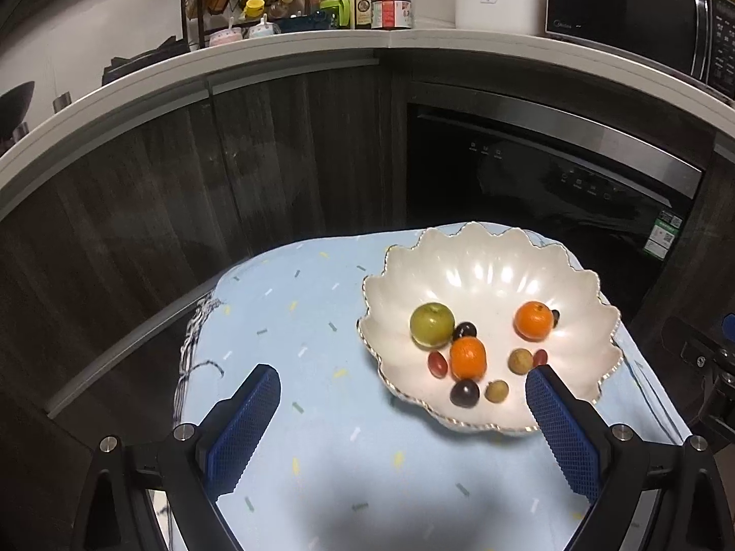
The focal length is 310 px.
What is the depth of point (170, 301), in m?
0.442
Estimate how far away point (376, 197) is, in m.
0.742
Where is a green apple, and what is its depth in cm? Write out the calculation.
Location: (433, 320)
Edge pixels: (432, 302), (432, 348)
Size in pixels = 348 - 302 = 46 px
Real size ~ 4.8 cm
Depth = focal length * real size / size in pixels = 310 * 4.8 / 46 = 32.3 cm
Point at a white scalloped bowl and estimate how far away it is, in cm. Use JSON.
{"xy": [483, 274], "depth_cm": 40.4}
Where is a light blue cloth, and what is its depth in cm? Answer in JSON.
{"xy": [354, 494], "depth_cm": 22.2}
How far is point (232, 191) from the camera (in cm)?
45.5
